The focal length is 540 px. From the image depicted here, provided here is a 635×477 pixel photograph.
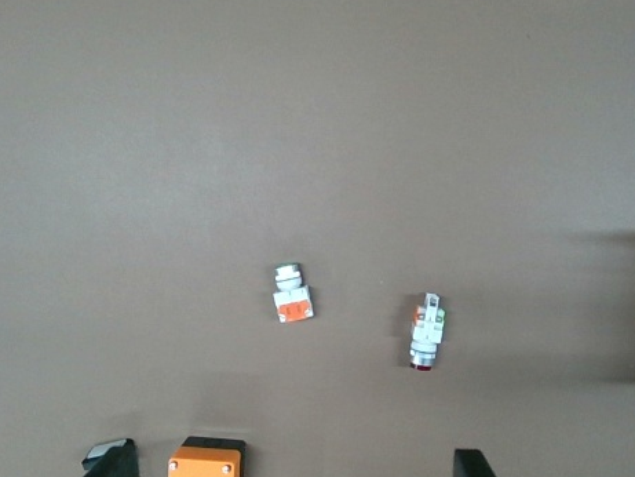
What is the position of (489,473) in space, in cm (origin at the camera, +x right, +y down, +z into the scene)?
(4.3, 5.9, 12.8)

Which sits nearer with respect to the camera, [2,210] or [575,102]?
[575,102]

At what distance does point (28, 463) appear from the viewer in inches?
24.79

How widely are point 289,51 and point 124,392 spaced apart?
0.43 meters

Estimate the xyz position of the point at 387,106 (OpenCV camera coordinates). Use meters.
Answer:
(0.078, -0.145, 0.601)

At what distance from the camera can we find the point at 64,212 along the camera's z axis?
62.3 centimetres

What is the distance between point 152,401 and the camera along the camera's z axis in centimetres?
62.1

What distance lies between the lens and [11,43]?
2.045 feet

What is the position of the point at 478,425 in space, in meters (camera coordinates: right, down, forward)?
(0.187, 0.216, 0.599)

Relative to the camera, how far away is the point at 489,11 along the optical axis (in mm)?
593

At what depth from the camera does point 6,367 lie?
629mm

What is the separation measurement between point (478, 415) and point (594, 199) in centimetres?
27.6

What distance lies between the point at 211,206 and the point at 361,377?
0.26 metres

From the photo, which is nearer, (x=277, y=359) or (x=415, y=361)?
(x=415, y=361)

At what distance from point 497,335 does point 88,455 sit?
496mm

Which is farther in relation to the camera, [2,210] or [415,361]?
[2,210]

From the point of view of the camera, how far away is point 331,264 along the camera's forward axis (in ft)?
1.99

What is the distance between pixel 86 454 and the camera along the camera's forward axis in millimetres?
626

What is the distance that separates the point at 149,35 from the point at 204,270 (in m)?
0.27

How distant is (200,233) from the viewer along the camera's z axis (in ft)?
2.02

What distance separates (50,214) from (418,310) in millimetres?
434
